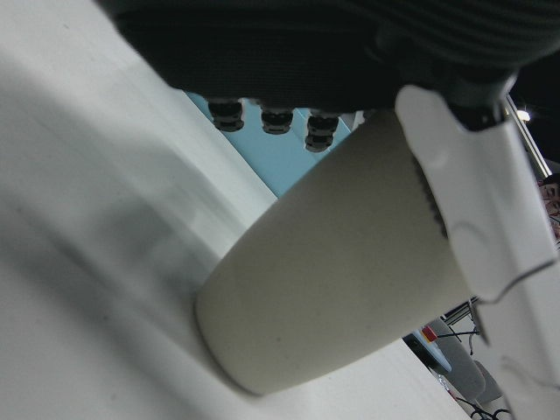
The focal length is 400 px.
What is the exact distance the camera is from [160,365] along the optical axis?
12.6 centimetres

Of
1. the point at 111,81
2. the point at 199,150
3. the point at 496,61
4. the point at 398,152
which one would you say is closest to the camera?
the point at 496,61

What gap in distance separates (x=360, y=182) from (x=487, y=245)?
42mm

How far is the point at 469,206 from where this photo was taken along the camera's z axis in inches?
2.92

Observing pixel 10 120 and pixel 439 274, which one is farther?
pixel 10 120

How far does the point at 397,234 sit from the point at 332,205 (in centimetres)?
2.0

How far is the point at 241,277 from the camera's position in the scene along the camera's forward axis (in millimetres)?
136

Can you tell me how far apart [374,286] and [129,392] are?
7.3 cm

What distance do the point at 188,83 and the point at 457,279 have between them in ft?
0.282

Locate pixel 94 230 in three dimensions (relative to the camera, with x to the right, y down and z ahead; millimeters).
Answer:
(-66, 8, 142)

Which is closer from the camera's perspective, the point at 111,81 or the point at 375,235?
the point at 375,235

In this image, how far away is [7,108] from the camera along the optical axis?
0.147 metres

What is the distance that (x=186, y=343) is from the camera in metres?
0.145

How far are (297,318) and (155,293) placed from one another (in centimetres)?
5.7

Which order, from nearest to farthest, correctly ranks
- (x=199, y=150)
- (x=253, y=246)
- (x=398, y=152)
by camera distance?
(x=398, y=152), (x=253, y=246), (x=199, y=150)

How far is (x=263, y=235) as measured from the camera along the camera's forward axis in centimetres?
13.1

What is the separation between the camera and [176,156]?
27.6 centimetres

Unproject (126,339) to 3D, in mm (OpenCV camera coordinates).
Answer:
(-46, 39, 121)

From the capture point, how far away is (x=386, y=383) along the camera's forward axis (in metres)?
0.352

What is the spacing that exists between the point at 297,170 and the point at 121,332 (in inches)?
15.51

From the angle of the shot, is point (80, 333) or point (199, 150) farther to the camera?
point (199, 150)

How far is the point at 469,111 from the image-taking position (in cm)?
7.1

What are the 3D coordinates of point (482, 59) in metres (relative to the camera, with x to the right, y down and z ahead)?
(0.031, -0.023, 0.063)
